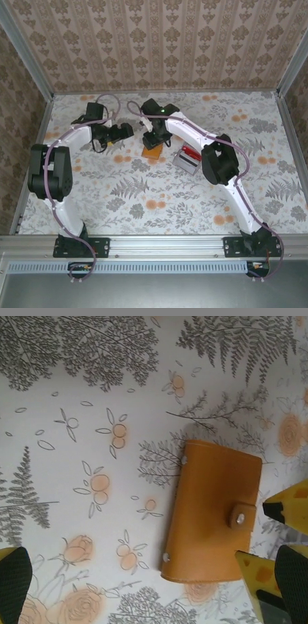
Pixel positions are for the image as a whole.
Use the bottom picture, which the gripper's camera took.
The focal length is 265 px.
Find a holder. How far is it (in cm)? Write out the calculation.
Position in the image: (212, 512)
Edge pixels: (200, 583), (227, 448)
Span in the image = √((227 - 200)² + (583 - 448)²) = 138 px
Physical span ≈ 10.3 cm
Depth = focal length · physical span / span in the image = 265 · 10.3 / 138 = 19.8 cm
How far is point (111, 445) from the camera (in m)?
0.175
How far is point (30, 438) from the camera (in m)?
0.150
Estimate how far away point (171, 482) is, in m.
0.202
